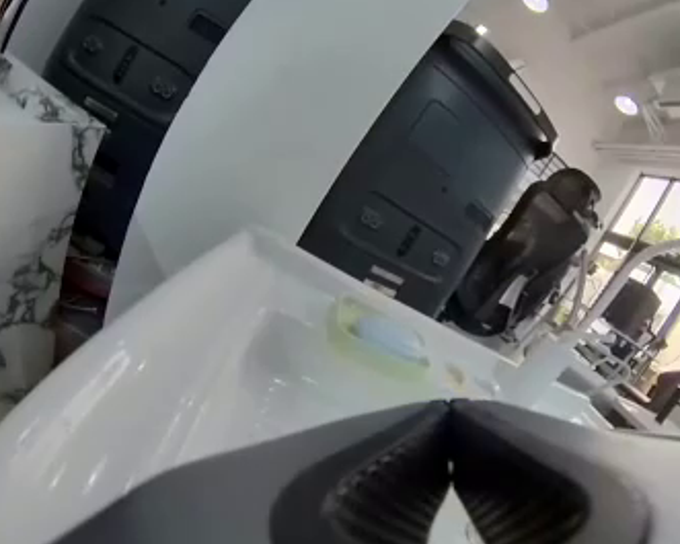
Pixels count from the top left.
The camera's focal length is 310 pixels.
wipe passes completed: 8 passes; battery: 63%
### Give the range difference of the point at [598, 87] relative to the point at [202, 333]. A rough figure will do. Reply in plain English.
3.79 m farther.

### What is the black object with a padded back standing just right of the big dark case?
It looks like a black office chair.

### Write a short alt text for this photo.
A tilted wrist-camera view of a glossy white sink with a soap dish on it, with dark cases and a black chair in a bright room behind.

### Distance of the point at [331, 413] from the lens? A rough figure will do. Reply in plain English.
Looks like 0.31 m.

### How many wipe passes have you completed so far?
I have completed 8 wipe passes.

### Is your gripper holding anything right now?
No, I can't see anything held between the gripper's fingers.

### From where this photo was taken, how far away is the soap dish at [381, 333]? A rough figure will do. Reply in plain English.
Approximately 0.34 m.

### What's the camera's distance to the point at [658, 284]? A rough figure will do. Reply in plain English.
The point at [658, 284] sits about 3.46 m away.

